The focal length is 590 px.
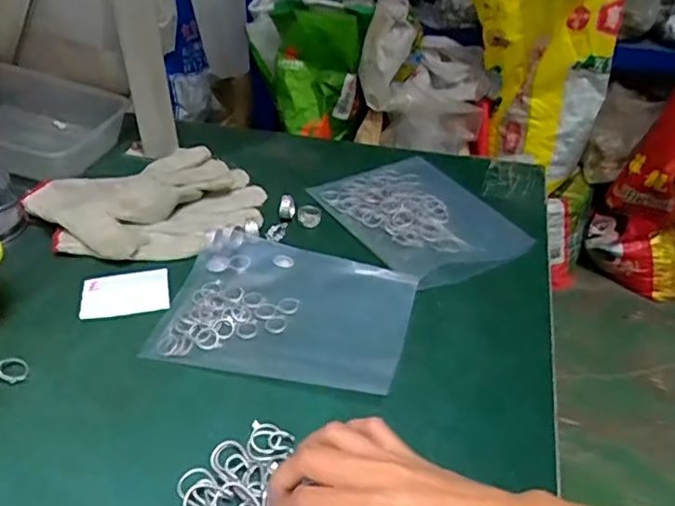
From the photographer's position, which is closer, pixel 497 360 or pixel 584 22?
pixel 497 360

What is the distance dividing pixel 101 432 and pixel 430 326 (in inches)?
10.41

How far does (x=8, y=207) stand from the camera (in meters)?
0.579

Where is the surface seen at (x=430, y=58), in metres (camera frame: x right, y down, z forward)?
(0.262, -0.550, 1.649)

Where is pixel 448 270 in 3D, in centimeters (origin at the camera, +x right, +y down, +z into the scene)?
(10.1, 1.6, 53.3)

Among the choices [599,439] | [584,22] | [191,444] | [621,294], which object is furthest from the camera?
[621,294]

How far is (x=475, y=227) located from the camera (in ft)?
1.885

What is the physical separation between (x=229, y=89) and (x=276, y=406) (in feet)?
5.780

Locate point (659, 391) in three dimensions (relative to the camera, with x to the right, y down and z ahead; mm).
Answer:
(749, 321, 1360)

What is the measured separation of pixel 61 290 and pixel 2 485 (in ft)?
0.602

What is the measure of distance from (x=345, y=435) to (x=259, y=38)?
153.4cm

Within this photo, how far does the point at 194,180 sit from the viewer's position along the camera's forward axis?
64.2cm

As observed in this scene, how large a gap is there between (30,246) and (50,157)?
110 millimetres

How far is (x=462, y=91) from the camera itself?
173.8cm

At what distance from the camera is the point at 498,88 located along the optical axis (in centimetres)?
162.6

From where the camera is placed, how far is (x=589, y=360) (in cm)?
143.3

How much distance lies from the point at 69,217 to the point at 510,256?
0.418 metres

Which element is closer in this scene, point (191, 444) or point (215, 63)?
point (191, 444)

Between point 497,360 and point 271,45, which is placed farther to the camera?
point 271,45

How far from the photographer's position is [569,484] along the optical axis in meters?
1.210

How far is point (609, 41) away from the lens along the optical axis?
4.866ft

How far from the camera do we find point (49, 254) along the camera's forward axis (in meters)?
0.561

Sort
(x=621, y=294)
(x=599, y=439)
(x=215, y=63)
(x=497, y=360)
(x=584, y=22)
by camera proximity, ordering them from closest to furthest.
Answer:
(x=497, y=360) → (x=599, y=439) → (x=584, y=22) → (x=621, y=294) → (x=215, y=63)
